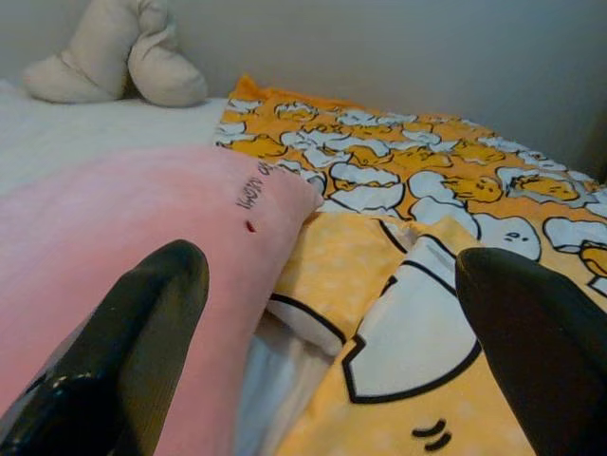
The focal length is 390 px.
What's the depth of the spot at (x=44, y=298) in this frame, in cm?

19.8

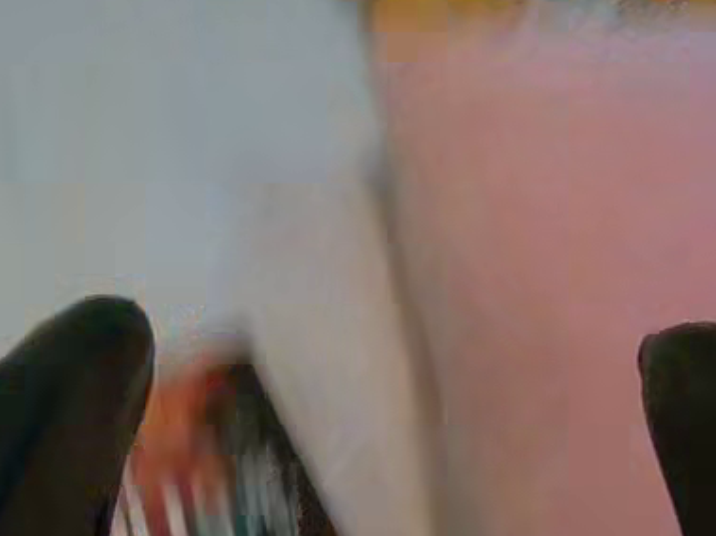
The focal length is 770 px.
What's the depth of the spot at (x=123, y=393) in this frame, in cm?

9.2

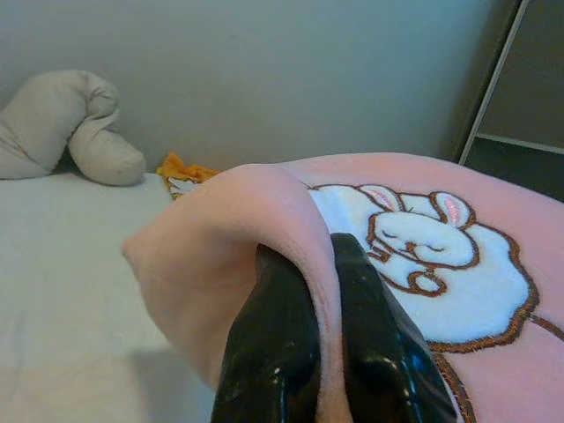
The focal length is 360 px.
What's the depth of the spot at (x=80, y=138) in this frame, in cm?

94.2

